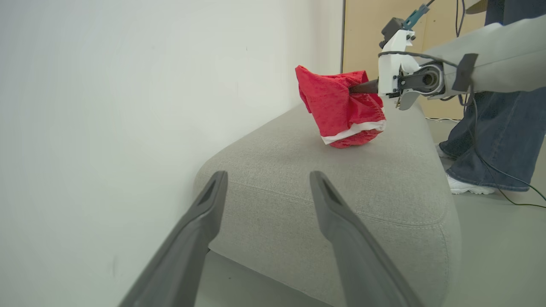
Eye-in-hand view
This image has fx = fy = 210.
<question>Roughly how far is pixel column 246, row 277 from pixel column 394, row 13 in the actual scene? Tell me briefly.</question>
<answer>That's roughly 188.5 centimeters.</answer>
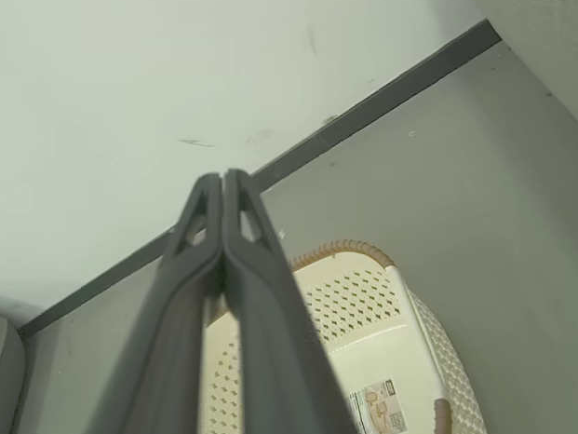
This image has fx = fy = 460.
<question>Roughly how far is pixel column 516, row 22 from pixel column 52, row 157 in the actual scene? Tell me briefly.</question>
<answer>That's roughly 65.2 centimeters.</answer>
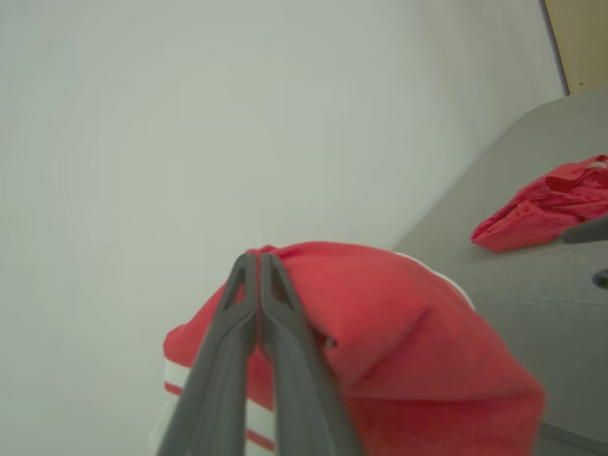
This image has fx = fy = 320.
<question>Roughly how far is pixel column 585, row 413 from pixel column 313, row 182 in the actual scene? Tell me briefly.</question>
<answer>That's roughly 51.6 centimeters.</answer>
